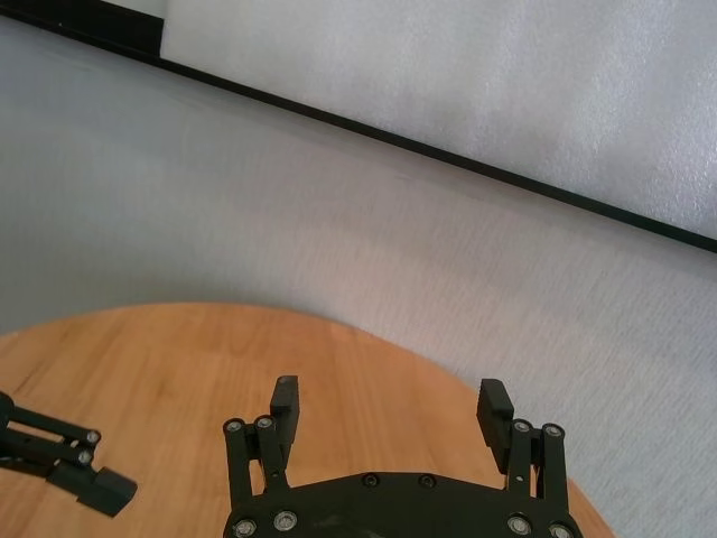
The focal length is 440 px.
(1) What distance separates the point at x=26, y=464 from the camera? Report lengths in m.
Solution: 0.176 m
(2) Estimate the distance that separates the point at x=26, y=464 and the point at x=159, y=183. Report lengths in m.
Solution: 0.523 m
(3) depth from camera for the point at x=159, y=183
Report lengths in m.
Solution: 0.632 m
